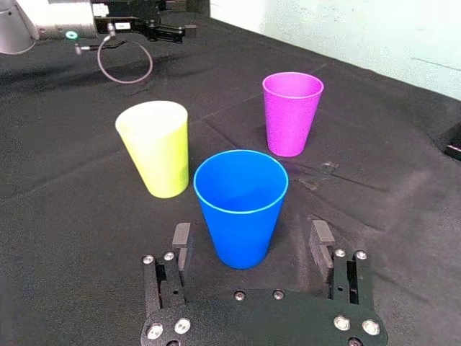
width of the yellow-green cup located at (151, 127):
5.3cm
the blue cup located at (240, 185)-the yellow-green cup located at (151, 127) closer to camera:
The blue cup
